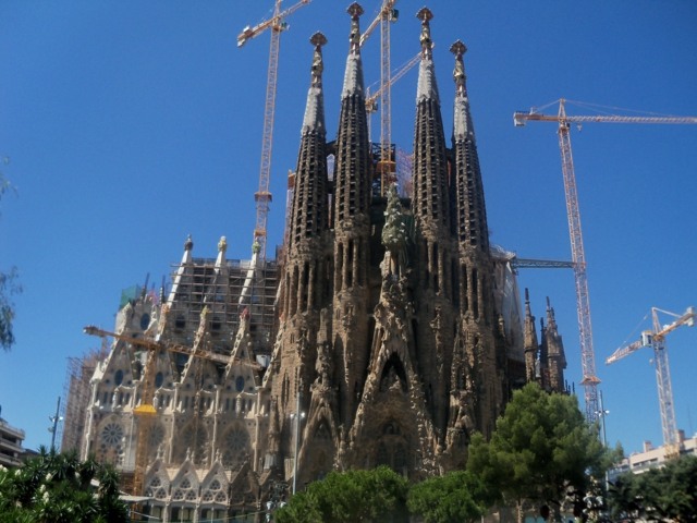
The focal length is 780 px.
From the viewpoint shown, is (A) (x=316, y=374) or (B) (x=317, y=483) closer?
(B) (x=317, y=483)

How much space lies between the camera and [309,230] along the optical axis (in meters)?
72.8

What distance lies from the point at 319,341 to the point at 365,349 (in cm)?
433

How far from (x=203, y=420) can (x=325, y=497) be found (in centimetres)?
3279

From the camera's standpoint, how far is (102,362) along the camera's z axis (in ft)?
254

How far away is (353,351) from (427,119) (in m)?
25.1

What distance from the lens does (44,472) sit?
102 feet

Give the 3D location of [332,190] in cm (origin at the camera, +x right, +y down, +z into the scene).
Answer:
(-157, -709, 7794)

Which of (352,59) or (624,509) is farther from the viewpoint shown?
(352,59)

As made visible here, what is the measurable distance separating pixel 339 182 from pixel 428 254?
1102cm

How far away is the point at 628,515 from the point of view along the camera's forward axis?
41.2 m

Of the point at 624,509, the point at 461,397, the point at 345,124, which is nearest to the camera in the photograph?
the point at 624,509

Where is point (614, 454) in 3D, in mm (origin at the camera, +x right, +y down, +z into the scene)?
(15014, 10900, 44188)

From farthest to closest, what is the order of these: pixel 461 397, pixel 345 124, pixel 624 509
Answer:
pixel 345 124 → pixel 461 397 → pixel 624 509

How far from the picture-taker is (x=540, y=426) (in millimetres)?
45188

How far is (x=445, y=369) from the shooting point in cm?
6694

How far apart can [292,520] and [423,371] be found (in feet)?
92.5

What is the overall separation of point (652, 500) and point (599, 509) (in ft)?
8.99

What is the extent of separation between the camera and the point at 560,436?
44.9 meters

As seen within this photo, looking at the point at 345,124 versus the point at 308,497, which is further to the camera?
the point at 345,124

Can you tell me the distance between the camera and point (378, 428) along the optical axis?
64688mm

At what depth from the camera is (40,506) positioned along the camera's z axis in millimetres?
27047

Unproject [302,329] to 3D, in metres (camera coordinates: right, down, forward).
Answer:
(-4.04, 5.94, 68.38)
